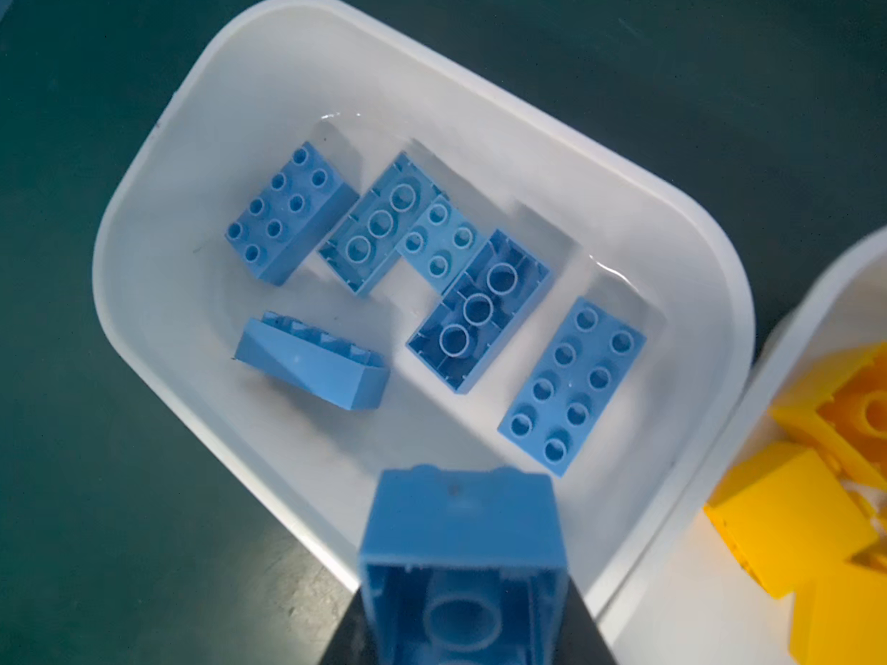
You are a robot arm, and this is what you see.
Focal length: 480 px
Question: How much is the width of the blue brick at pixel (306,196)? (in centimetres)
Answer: Just about 3.8 centimetres.

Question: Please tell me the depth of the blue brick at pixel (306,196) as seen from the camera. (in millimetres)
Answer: That's 238 millimetres.

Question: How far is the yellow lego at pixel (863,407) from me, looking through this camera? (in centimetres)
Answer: I'd say 15.4 centimetres.

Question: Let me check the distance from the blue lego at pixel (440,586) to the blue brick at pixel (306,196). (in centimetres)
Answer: 20.4 centimetres

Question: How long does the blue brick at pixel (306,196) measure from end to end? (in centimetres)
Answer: About 6.3 centimetres.

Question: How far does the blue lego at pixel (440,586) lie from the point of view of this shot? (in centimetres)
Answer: It's 7.2 centimetres away.

